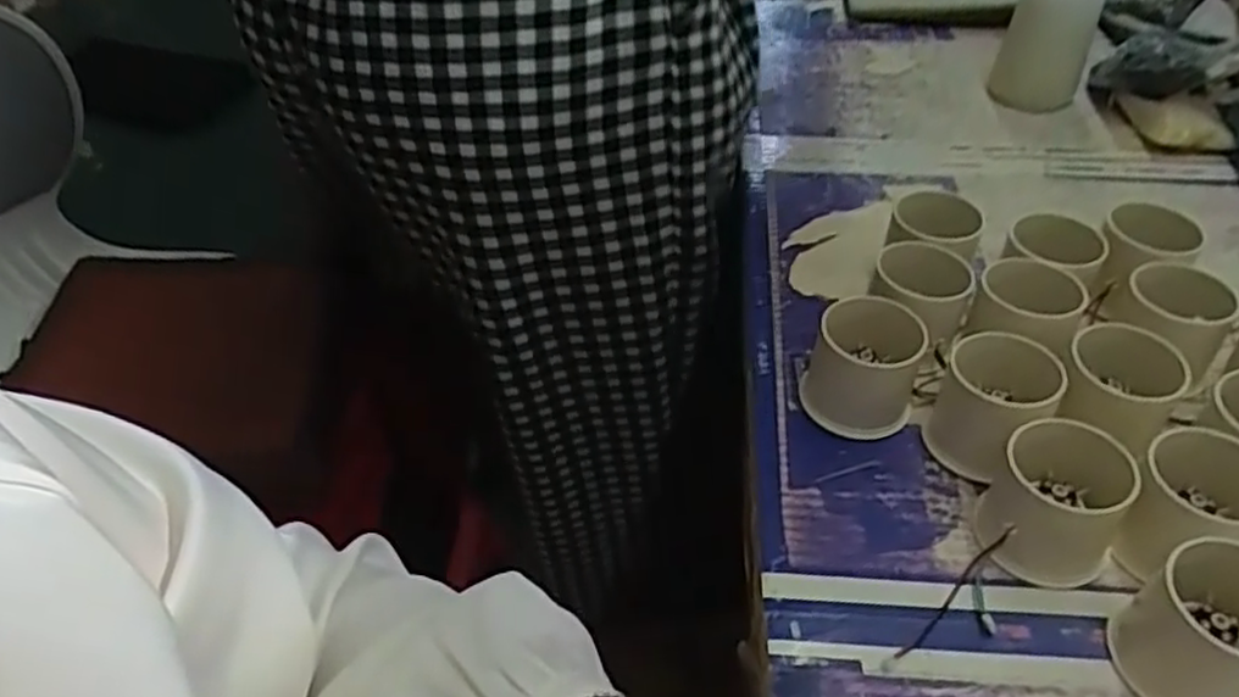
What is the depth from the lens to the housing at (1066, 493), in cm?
37.9
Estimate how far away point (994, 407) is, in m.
0.393
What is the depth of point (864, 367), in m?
0.414
